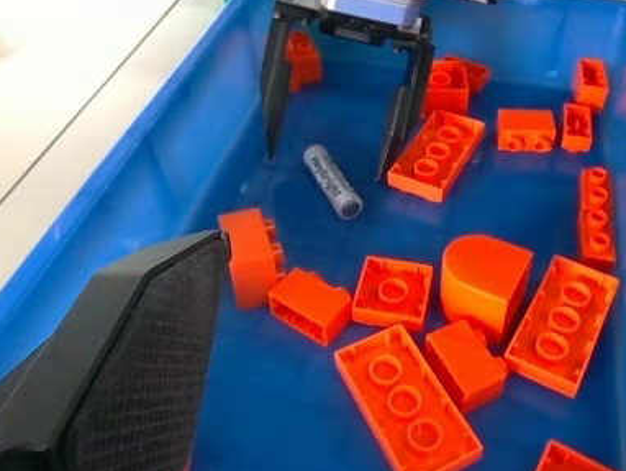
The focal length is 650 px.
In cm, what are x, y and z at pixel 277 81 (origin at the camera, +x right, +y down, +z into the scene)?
(-1.6, -7.3, 30.9)

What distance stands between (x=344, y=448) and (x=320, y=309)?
0.176ft

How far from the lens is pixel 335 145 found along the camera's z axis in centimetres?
34.4

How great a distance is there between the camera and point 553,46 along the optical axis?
358 mm

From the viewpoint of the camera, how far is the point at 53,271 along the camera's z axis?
0.232 meters

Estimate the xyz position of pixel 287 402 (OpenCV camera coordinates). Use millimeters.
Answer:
(-9, 62, 245)

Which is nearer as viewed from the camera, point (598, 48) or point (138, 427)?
point (138, 427)

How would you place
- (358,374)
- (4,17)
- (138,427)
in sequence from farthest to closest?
(4,17) → (358,374) → (138,427)

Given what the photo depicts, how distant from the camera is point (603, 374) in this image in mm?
240

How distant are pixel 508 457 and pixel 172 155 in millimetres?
188

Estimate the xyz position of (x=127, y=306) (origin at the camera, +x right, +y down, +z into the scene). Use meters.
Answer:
(-0.020, 0.008, 0.073)

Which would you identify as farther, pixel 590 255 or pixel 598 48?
pixel 598 48

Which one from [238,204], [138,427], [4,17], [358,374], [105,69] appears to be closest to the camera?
[138,427]

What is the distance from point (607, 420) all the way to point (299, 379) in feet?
0.380

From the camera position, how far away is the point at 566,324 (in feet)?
0.822

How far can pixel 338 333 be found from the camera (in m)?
0.261

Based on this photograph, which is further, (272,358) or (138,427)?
(272,358)

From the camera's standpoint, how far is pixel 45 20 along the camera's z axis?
0.480 m

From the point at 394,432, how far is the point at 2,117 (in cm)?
30.9

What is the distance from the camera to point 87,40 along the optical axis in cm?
45.6

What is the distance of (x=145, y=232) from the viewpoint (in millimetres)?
283

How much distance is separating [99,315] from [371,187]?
0.839ft
